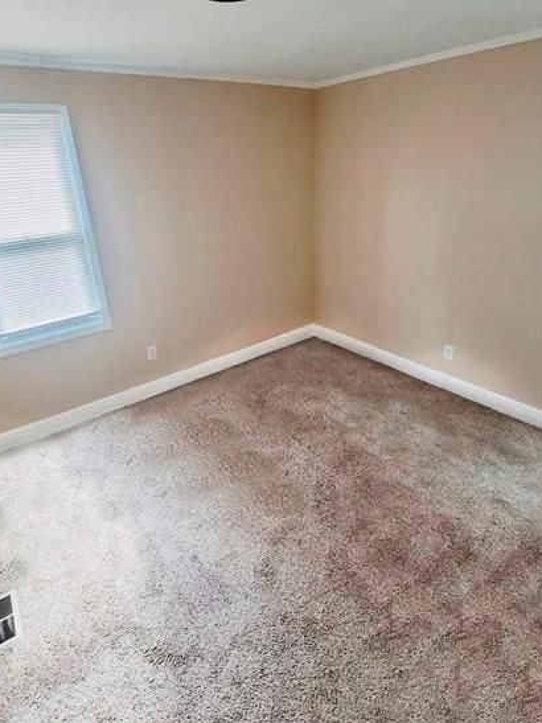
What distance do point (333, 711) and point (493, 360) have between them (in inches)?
89.1

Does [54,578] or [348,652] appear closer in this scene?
[348,652]

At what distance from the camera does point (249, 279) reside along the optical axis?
3.56m

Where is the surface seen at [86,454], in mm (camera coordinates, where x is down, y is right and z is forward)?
(569, -1157, 2643)

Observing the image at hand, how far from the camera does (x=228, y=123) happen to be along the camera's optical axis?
2987 mm

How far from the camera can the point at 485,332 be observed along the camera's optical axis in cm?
287

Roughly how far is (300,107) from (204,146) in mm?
971

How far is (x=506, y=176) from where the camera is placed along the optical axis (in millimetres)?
2464

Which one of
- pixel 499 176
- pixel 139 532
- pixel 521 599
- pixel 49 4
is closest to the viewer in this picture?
pixel 49 4

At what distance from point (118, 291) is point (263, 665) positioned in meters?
2.31

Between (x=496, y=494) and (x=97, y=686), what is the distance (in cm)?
197

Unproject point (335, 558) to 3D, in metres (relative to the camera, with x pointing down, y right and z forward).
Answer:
(0.87, 0.28, 1.94)

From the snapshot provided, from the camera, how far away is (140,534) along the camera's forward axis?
2.09m

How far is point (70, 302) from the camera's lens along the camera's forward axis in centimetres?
274

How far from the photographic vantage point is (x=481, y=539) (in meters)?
2.01

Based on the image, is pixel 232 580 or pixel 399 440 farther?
pixel 399 440

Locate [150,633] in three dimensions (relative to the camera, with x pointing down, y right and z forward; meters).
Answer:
(1.04, -0.47, 1.67)

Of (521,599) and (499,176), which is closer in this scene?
(521,599)

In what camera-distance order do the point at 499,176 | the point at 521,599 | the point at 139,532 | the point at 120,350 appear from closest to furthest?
the point at 521,599
the point at 139,532
the point at 499,176
the point at 120,350

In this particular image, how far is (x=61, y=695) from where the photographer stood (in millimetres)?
1497

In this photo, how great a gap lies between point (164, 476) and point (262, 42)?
2401 millimetres

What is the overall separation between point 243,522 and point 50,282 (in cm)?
189

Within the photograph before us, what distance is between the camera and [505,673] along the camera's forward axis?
5.02 feet
